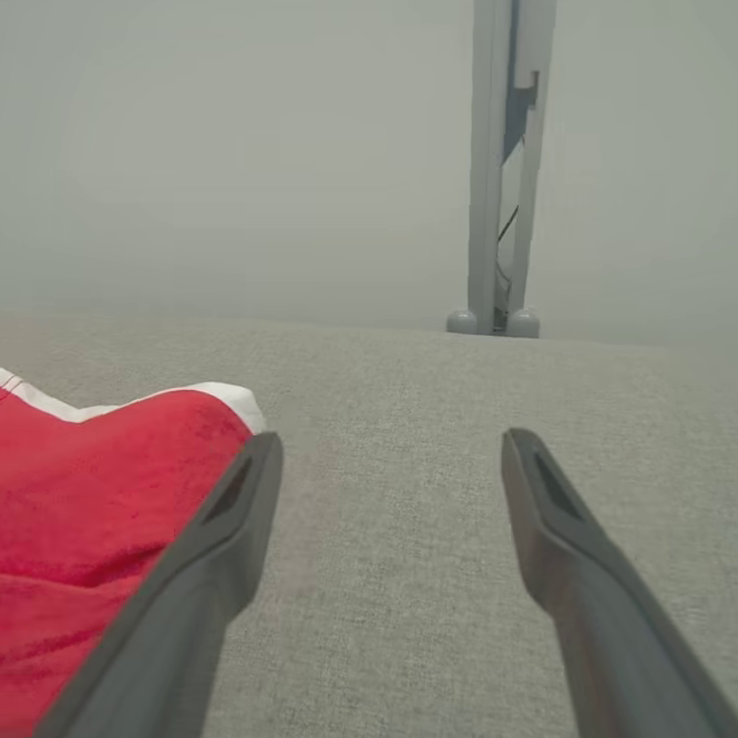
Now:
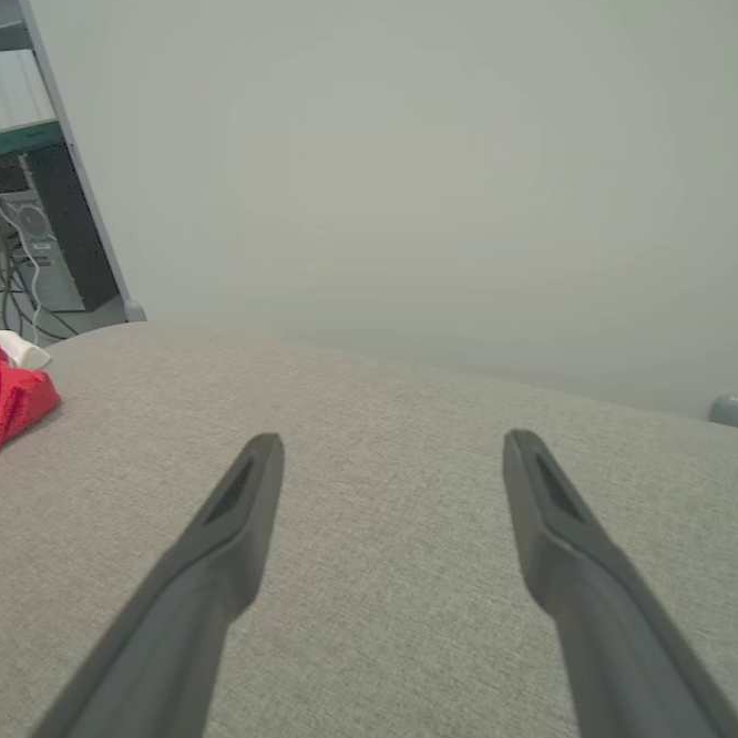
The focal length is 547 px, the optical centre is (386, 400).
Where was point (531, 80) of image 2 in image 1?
[235, 38]
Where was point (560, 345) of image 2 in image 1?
[316, 286]
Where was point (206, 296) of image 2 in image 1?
out of view
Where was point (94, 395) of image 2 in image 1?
out of view
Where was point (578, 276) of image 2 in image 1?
[317, 221]
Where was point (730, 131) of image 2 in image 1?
[409, 81]
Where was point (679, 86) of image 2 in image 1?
[361, 42]
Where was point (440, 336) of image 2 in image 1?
[208, 292]
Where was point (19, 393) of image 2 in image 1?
out of view
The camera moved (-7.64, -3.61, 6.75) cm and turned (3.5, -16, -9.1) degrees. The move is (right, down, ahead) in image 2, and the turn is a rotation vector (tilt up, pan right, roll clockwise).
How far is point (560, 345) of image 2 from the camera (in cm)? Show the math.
Same point in image 1: (316, 286)
Lens distortion: small
With the camera's turn undone = (316, 286) rotated by (-3.5, 16, 9.1) degrees = (485, 322)
Disparity in x = 485 - 560 = -75 px
Pixels from centre = 485 - 386 = 99 px
Depth = (focal length * move right - pixels from centre * move ahead) / disparity = (547 * (-7.64) - 99 * 6.75) / (-75) = (-4179.08 - 668.25) / (-75) = -4847.33 / (-75) = 64.6 cm
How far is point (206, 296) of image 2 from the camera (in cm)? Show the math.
Same point in image 1: out of view, so can't triangulate
Depth ~ 90.5 cm
